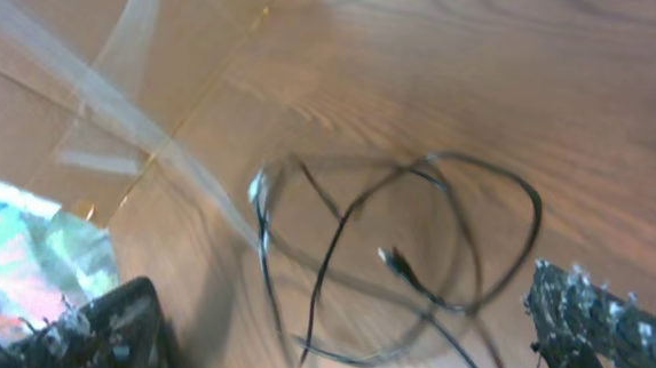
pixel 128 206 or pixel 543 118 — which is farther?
pixel 128 206

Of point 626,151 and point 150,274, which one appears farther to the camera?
point 150,274

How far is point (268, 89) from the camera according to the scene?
71.7 cm

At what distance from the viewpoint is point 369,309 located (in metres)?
0.368

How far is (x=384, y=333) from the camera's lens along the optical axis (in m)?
0.347

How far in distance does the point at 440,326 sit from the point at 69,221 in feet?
2.948

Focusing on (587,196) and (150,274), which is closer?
(587,196)

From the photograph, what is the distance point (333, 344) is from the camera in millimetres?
374

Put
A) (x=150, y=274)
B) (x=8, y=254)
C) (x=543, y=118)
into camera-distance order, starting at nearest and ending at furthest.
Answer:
(x=543, y=118), (x=150, y=274), (x=8, y=254)

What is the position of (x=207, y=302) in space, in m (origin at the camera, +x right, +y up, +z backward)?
(-0.169, -0.167, -0.527)

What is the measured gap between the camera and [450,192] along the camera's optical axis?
0.372 m

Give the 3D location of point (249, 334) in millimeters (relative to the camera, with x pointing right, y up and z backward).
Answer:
(-95, -181, -451)

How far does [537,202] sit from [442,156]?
11.0 centimetres

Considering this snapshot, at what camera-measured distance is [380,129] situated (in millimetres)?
476

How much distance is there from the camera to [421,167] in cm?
40.8

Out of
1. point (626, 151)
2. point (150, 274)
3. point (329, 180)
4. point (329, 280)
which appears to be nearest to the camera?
point (626, 151)

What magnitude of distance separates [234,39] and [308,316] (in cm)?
73.8

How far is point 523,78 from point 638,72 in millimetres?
94

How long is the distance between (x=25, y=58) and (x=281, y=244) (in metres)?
0.659

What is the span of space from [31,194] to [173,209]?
0.362 metres

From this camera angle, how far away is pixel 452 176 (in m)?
0.380

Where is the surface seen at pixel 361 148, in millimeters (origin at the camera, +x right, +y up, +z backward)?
(43, 47, -481)

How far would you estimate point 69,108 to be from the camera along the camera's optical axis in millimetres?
788
